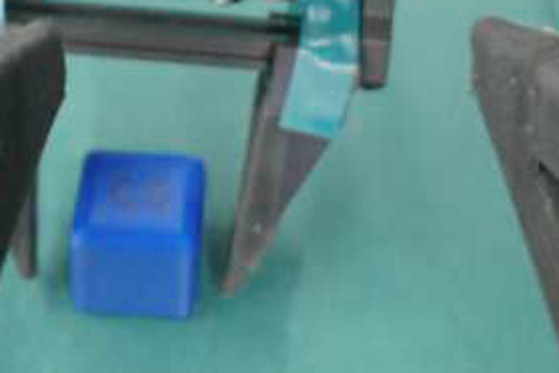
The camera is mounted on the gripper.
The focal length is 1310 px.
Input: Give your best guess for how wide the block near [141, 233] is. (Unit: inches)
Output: Approx. 1.5 inches
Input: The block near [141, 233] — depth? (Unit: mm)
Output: Approx. 388 millimetres
